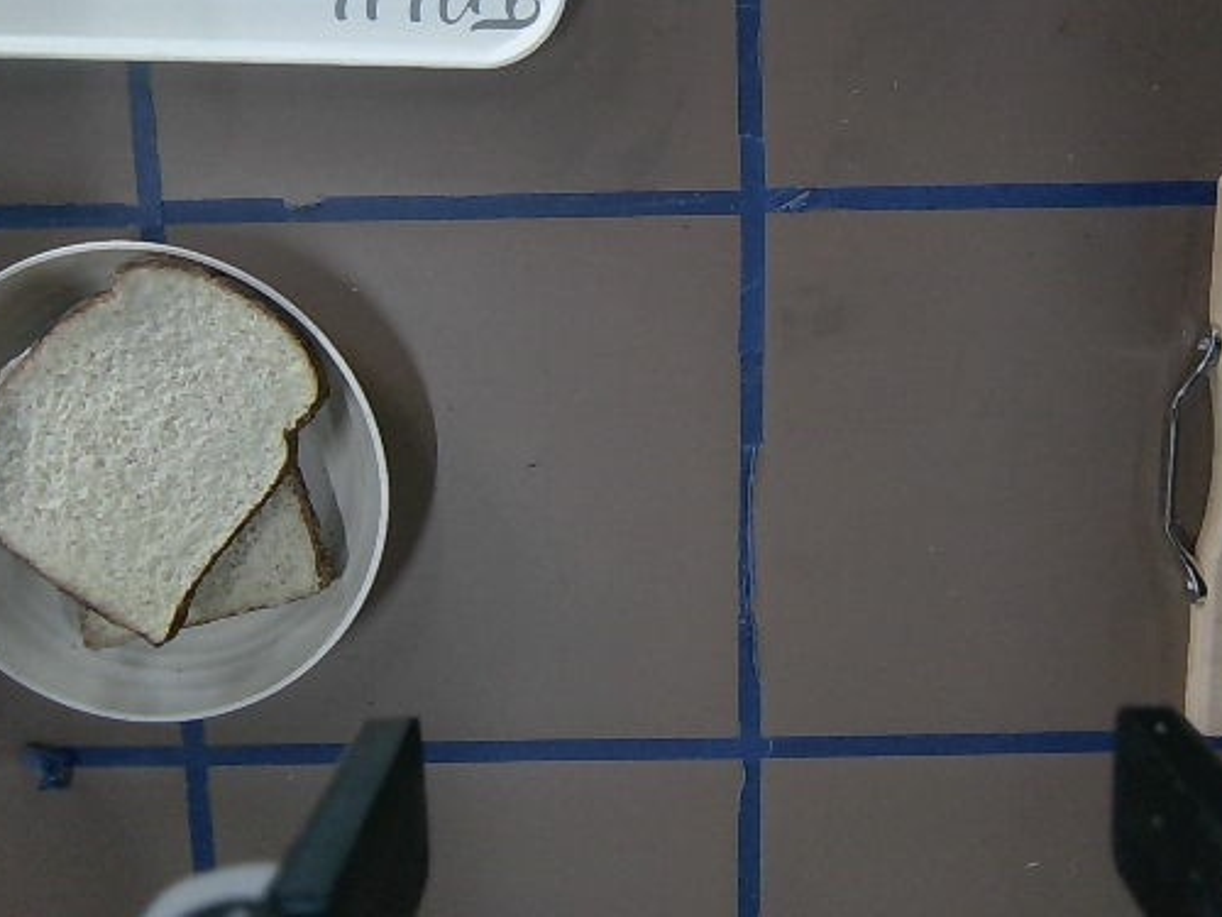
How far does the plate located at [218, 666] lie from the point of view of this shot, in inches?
Roughly 18.8 inches from the viewpoint.

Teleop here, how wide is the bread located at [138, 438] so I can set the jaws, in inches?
Approximately 4.0 inches.

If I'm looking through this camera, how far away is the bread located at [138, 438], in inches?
Around 17.3 inches.

